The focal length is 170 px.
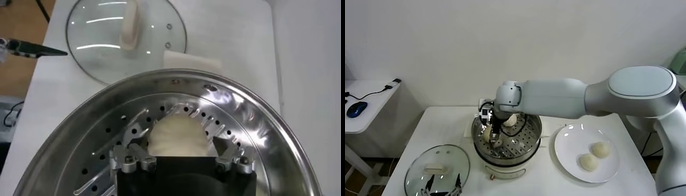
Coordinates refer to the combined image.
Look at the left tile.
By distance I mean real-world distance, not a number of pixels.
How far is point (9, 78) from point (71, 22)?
787 millimetres

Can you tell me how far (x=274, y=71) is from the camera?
1.606 ft

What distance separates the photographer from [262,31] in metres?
0.518

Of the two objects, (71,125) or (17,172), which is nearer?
(71,125)

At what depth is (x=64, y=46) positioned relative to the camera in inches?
15.42

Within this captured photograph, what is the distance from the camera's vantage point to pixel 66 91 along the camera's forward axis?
0.368 m

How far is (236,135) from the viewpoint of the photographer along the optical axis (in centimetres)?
25.4

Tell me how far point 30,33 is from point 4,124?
0.561 metres

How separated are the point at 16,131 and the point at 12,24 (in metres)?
1.026

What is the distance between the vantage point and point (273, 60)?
499mm

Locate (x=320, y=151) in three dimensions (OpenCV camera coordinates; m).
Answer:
(0.309, 0.110, 0.361)

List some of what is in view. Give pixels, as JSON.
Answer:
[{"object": "baozi", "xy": [176, 137]}]

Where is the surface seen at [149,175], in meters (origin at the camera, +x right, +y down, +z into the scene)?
(-0.017, 0.060, 0.135)

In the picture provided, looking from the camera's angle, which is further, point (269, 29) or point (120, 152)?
point (269, 29)

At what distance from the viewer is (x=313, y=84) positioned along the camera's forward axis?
0.395m

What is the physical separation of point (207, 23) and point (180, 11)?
3.21 inches

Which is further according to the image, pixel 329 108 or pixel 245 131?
pixel 329 108

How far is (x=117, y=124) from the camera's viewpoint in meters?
0.247
